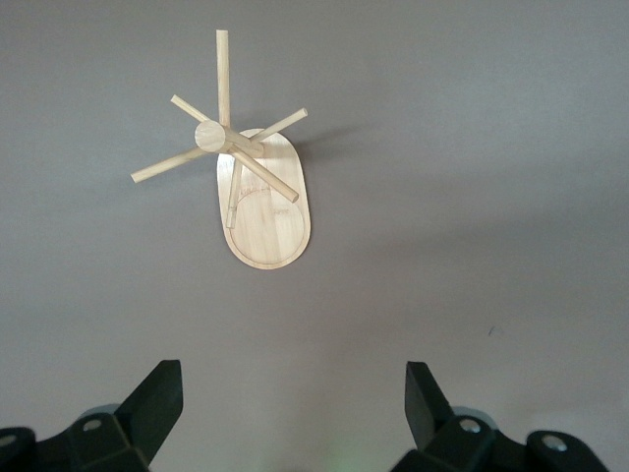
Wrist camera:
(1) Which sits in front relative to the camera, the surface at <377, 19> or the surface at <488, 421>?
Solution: surface at <377, 19>
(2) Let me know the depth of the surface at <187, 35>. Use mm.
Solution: 555
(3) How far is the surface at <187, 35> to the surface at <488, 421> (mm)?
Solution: 819
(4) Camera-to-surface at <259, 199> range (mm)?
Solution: 594
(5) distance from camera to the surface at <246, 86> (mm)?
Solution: 571
